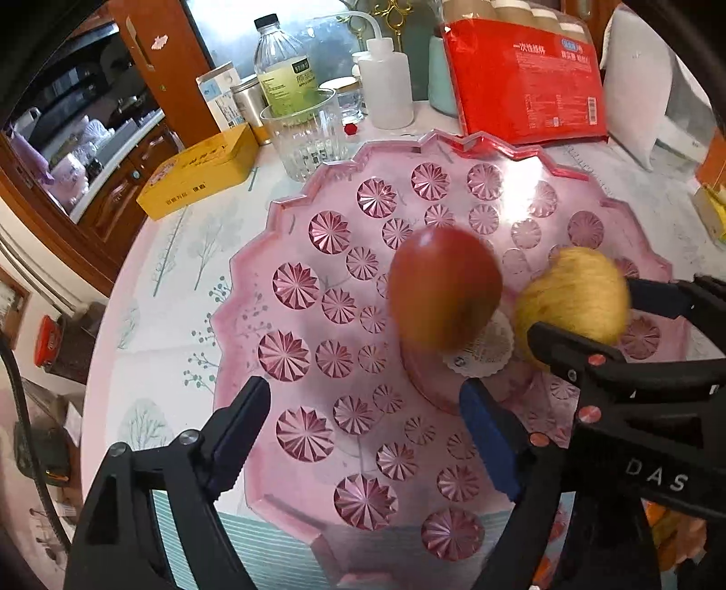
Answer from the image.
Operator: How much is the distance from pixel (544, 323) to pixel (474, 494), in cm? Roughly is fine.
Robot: Roughly 9 centimeters.
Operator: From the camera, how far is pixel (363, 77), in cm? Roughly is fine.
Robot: Close to 26 centimeters.
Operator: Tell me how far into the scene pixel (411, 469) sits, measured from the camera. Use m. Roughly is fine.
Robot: 0.12 meters, roughly.
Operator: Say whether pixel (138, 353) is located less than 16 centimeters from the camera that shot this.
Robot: nope
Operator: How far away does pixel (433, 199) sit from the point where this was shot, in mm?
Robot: About 192 millimeters from the camera.
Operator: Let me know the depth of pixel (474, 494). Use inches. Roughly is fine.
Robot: Pixel (474, 494) sits about 4 inches away.
